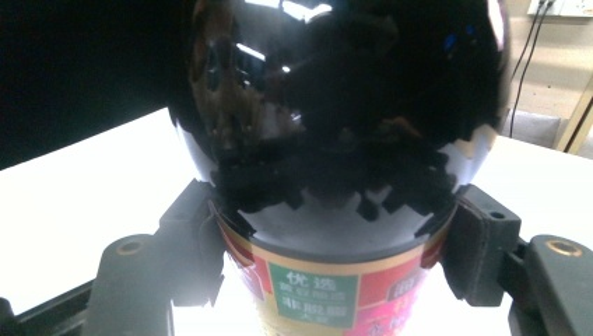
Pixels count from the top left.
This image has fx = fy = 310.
Prompt: the red label seen at (315, 294) or the surface at (20, 198) nearer to camera
Reply in plain English.
Response: The red label seen at (315, 294) is in front.

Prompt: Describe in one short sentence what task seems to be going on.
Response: A gripper seems to be grasping a shiny black container on a white surface.

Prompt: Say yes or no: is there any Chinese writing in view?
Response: Yes, there is.

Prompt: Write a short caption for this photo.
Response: Glossy dark container between gripper jaws

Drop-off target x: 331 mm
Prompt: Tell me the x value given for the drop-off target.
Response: The drop-off target's x value is 331 mm.

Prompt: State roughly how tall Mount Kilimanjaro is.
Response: About 5,895 metres

